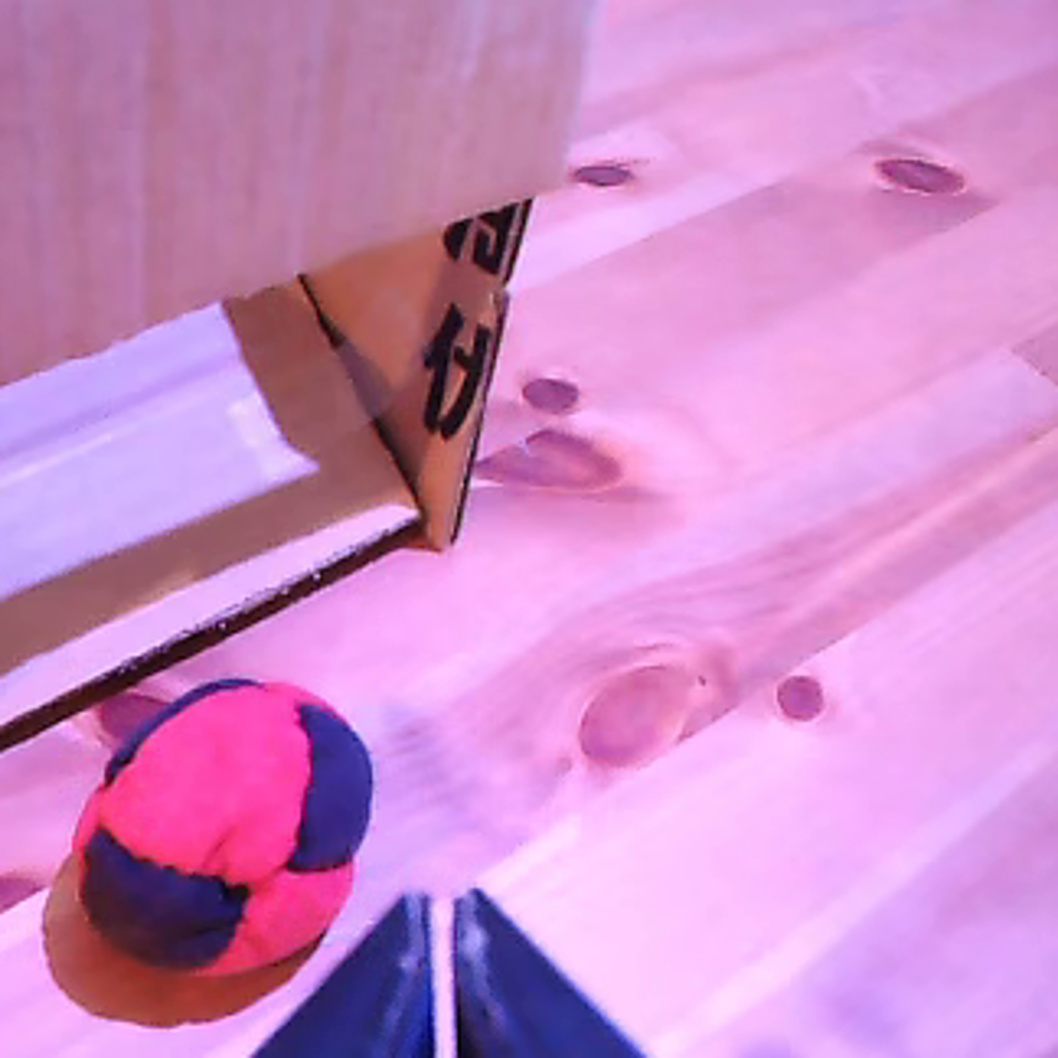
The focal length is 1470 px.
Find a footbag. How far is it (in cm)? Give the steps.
Pixel: (226, 821)
Opposite edges: (182, 970), (262, 683)
Size in pixels = √((262 − 182)² + (970 − 683)²) = 298 px
Real size ≈ 5.4 cm
Distance from the camera = focal length × real size / size in pixels = 1470 × 5.4 / 298 = 26.6 cm
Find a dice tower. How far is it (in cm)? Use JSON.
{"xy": [145, 112], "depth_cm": 21.2}
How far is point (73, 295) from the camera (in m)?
0.229
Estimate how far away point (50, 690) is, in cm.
31.3
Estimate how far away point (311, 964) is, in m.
0.287
